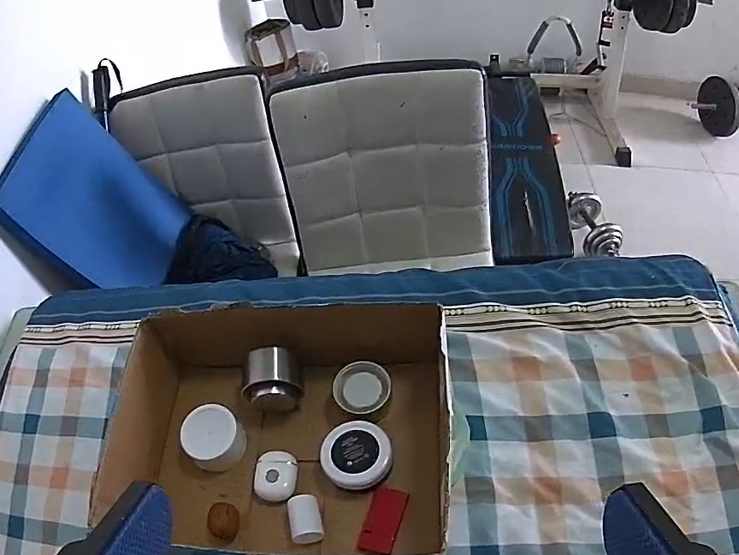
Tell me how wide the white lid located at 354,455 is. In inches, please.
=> 2.9
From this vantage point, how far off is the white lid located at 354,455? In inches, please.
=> 20.9
